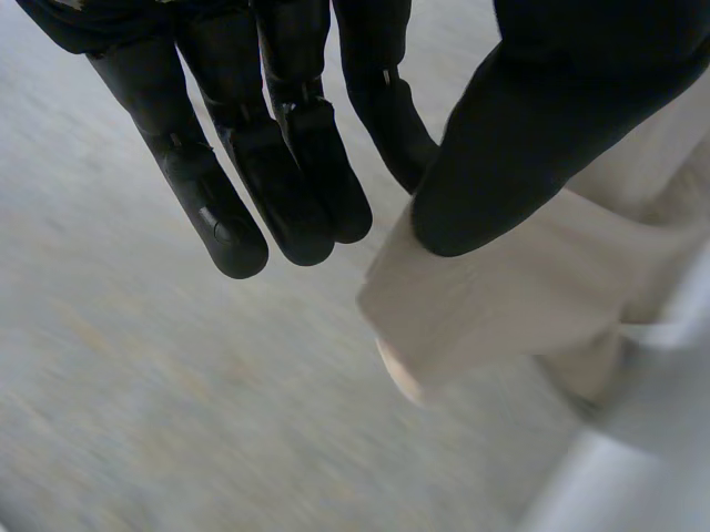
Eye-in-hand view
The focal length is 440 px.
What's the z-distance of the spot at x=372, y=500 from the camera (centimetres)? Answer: roughly 53.7 centimeters
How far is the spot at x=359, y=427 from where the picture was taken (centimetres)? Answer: roughly 55.6 centimeters
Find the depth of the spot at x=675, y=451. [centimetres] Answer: roughly 40.5 centimeters
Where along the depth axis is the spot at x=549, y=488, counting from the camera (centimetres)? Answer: roughly 53.9 centimeters
